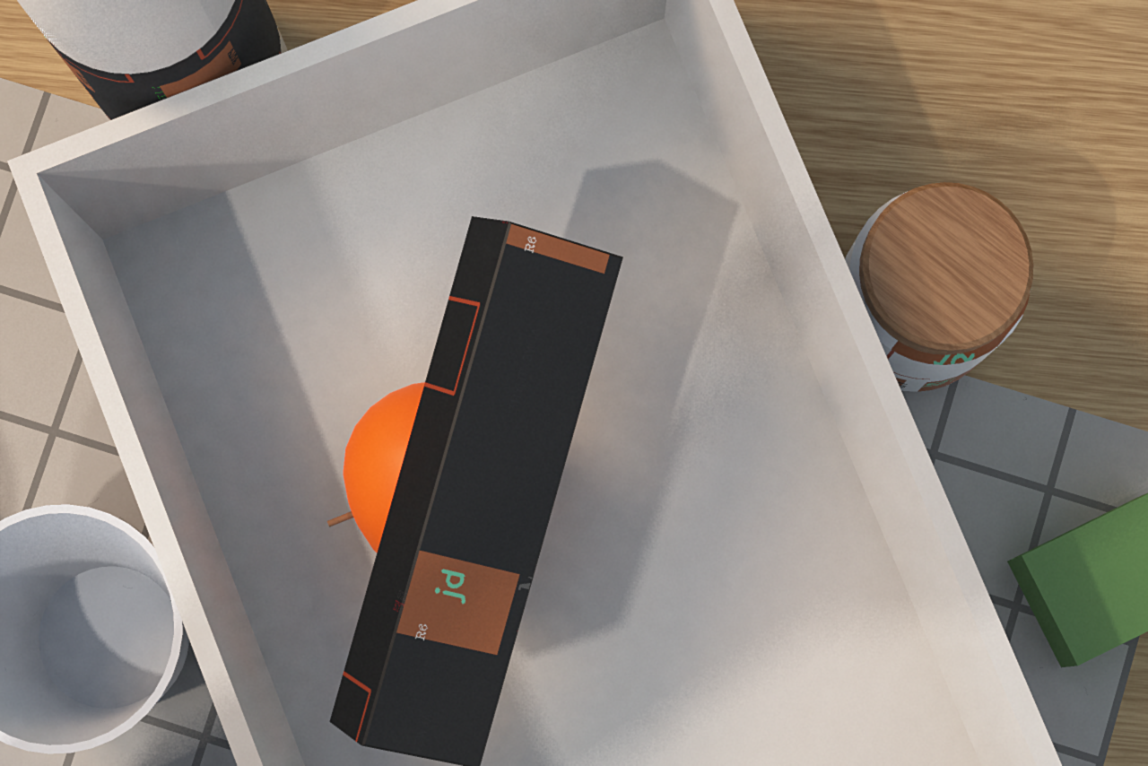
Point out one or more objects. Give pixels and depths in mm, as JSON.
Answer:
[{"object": "jar", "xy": [942, 280], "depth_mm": 852}]

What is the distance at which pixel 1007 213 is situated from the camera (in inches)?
33.67

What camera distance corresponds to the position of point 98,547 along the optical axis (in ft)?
2.946

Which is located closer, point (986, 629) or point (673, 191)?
point (986, 629)

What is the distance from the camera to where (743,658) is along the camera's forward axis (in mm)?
927

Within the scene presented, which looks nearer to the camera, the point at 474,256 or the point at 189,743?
the point at 474,256

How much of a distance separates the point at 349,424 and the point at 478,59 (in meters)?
0.153

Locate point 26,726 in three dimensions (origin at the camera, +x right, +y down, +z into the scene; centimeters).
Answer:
(-19.7, 12.4, 85.3)

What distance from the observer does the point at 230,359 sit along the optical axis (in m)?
0.944

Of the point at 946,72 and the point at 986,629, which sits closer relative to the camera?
the point at 986,629

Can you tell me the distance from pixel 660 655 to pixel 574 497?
0.232 ft

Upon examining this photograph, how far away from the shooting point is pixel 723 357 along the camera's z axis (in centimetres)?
94.3

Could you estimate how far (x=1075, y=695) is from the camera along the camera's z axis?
3.042 feet

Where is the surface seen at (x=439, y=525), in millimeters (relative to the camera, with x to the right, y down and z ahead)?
(-47, 49, 822)

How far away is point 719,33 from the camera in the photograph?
2.785ft

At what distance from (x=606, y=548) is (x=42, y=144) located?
281 millimetres

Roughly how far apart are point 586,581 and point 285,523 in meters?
0.121

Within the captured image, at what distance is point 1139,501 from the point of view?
35.68 inches
